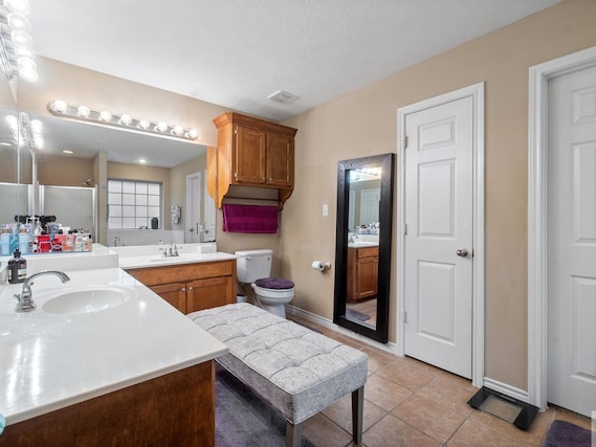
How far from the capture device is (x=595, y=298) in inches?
65.0

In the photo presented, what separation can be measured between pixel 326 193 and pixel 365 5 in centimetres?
167

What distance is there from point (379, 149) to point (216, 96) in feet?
5.60

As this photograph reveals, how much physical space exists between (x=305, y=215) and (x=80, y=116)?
7.35ft

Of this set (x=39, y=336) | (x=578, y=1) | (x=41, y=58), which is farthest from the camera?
(x=41, y=58)

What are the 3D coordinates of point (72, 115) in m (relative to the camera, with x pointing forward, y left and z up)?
(2.37, 1.84, 0.88)

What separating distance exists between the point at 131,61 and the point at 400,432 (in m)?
3.13

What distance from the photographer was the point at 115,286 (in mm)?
1444

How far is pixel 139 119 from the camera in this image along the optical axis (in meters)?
2.71

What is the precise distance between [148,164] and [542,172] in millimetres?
3093

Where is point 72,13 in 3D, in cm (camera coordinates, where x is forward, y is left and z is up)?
(178, 138, 129)

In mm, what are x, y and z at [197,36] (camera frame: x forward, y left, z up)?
(2002, 690, 1286)

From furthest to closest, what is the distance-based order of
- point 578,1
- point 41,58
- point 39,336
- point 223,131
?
point 223,131 → point 41,58 → point 578,1 → point 39,336

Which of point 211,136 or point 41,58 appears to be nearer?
point 41,58

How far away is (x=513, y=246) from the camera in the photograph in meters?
1.86

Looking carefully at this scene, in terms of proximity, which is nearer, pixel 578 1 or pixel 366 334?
pixel 578 1

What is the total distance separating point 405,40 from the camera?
204cm

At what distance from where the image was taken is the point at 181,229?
300 centimetres

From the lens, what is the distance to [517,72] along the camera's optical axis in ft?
6.06

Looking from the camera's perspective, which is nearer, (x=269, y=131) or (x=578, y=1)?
(x=578, y=1)

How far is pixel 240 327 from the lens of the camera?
1748 mm

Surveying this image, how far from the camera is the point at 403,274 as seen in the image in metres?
2.41

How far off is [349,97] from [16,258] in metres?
2.76
